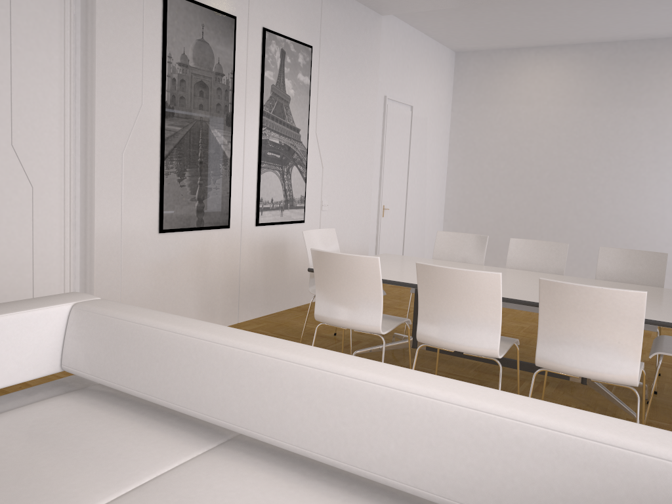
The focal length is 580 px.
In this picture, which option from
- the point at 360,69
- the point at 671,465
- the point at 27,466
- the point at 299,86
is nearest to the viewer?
the point at 671,465

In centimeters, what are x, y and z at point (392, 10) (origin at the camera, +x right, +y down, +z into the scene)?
(66, -267, 676)

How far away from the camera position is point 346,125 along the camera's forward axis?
6558 millimetres

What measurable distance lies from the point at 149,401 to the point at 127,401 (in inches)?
3.1

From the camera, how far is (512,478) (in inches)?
51.4

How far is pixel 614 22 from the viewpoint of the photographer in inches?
292

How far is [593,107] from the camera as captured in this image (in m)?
8.55

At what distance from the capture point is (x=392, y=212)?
8125 millimetres

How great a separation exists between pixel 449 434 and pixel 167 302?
352 centimetres

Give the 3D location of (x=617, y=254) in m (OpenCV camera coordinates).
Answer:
(2.19, 0.12, 4.54)

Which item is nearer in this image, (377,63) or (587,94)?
(377,63)

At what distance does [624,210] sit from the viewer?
8.43 m

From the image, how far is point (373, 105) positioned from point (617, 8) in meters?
3.07

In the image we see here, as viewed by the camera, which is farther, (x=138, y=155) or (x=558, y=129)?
(x=558, y=129)

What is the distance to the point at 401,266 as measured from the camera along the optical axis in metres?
4.37

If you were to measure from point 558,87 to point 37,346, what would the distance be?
27.8 ft

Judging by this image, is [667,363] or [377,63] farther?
[377,63]

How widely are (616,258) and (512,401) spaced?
142 inches

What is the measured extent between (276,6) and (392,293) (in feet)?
11.5

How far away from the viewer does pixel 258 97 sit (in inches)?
206

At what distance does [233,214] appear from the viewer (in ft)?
16.7

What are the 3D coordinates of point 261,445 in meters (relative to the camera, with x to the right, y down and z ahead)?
(-0.23, 0.64, 1.82)

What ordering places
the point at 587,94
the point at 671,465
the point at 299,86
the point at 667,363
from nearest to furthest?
the point at 671,465
the point at 667,363
the point at 299,86
the point at 587,94
